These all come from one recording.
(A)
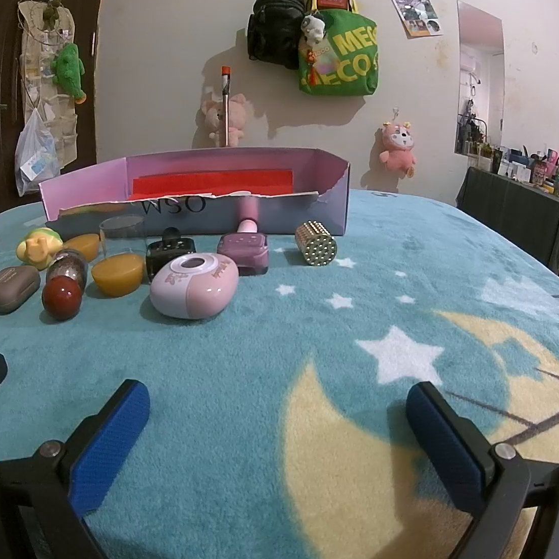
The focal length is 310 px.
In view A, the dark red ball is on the left.
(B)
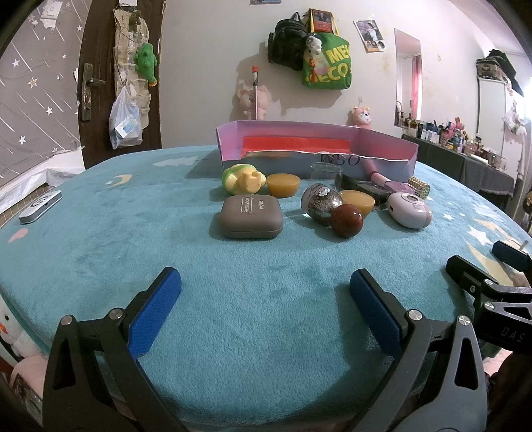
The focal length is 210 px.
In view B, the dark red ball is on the right.
